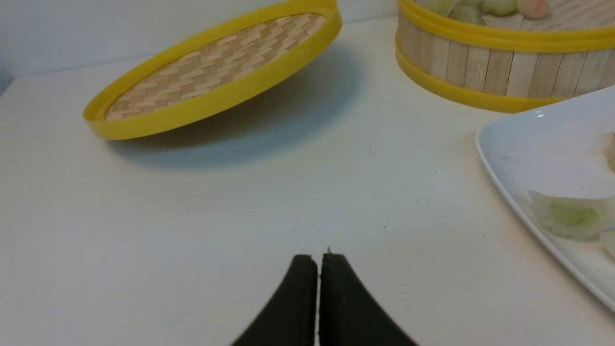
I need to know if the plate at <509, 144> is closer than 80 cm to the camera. yes
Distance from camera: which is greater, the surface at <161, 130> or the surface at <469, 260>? the surface at <161, 130>
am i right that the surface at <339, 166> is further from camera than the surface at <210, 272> yes
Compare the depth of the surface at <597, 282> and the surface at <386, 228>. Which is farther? the surface at <386, 228>
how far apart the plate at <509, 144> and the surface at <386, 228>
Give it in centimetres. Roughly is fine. 12 cm
